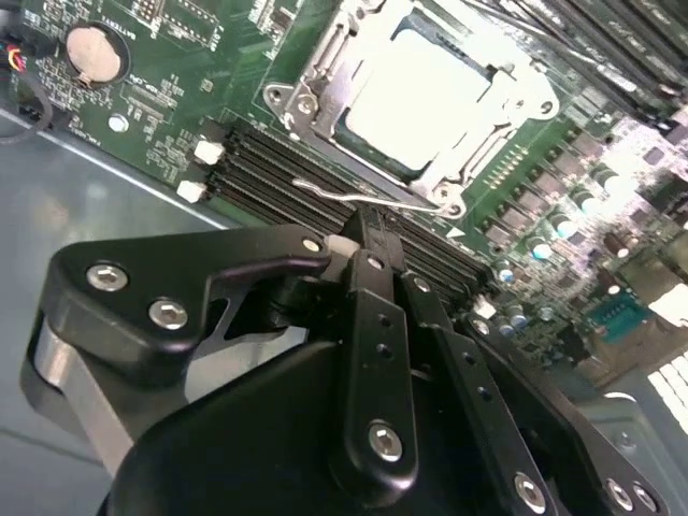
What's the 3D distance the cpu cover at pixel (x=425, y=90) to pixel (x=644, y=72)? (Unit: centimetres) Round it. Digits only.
8
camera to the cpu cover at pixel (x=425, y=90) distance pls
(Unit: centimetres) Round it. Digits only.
16
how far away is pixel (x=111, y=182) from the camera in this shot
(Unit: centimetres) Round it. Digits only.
18
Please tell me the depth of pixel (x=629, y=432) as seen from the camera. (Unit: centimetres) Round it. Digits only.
18
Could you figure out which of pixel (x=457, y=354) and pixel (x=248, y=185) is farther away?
pixel (x=248, y=185)
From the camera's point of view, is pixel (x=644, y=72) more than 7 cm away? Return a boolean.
True
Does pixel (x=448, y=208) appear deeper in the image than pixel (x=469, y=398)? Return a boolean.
True
